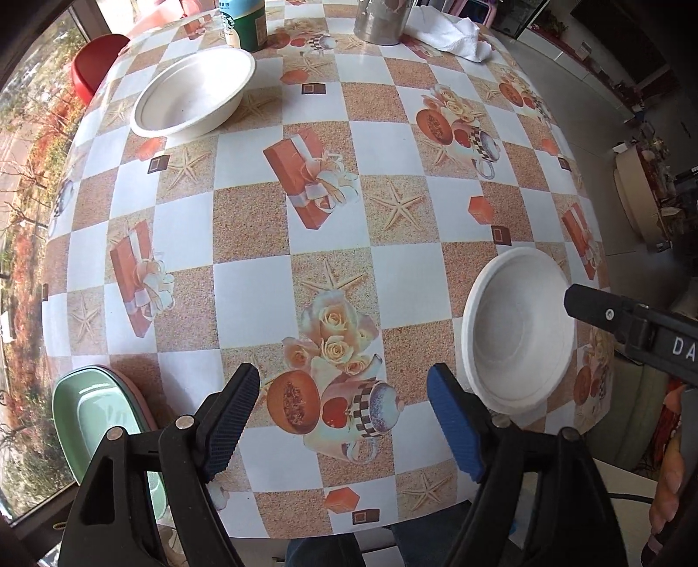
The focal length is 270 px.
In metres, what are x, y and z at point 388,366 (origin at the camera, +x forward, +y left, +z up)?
(0.201, -0.035, -0.053)

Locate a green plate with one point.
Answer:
[94, 418]

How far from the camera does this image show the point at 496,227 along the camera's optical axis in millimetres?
225

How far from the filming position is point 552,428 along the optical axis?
0.215m

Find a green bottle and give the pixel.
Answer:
[244,22]

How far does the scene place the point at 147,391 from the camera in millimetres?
175

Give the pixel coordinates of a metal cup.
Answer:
(381, 19)

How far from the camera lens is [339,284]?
0.202m

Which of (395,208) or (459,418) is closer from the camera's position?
(459,418)

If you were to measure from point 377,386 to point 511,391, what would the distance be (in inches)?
4.47

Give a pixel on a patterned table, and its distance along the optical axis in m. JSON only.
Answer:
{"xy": [405, 279], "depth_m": 0.208}

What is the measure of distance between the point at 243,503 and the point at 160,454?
188mm

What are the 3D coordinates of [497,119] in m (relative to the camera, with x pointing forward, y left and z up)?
(0.244, -0.197, 0.227)

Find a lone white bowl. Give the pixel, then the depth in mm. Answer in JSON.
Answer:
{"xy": [194, 91], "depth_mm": 194}

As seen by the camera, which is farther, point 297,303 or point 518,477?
point 297,303

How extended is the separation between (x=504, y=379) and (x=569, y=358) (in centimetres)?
6.5

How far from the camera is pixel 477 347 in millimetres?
207

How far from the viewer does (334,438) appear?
7.52 inches

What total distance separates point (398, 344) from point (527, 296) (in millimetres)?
134

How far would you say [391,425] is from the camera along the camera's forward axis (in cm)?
19.7

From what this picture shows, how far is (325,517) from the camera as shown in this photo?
180 millimetres

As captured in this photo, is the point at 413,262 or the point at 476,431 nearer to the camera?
the point at 476,431
